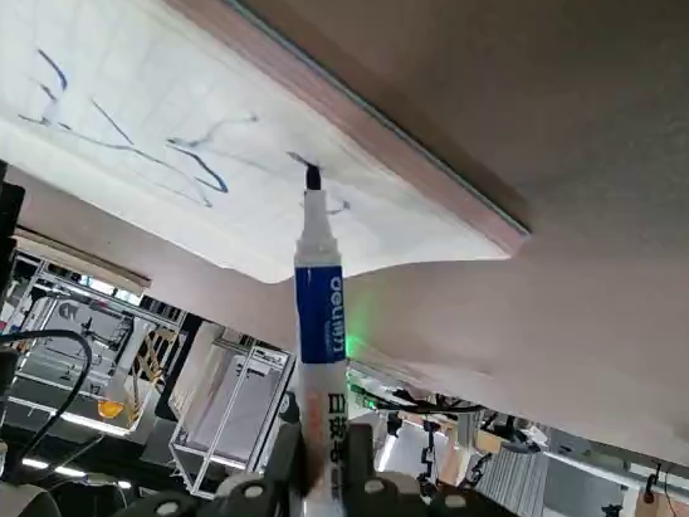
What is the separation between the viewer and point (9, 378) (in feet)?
1.027

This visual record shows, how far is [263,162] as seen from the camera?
5.90 inches

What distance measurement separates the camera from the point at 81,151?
0.659 ft

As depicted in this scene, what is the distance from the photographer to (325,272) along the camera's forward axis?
12.3cm

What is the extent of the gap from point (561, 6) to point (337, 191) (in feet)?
0.279

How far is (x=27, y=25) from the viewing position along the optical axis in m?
0.124

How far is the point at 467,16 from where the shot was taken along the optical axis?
85 millimetres

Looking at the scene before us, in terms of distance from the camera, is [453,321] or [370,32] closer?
[370,32]

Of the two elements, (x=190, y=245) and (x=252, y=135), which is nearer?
(x=252, y=135)

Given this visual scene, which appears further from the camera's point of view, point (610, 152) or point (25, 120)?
point (25, 120)

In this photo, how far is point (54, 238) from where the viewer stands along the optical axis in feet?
2.322

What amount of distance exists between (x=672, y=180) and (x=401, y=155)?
62 mm

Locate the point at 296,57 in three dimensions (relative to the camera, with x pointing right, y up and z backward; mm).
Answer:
(-11, 45, -109)

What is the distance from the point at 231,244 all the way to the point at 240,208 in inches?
2.88

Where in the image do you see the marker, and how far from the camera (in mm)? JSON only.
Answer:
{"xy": [319, 327], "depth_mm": 125}

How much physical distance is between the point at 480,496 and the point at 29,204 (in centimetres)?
50.9

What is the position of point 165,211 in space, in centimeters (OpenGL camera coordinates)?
(-9.2, 2.4, -25.2)

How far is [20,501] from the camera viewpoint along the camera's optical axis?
1.163 ft
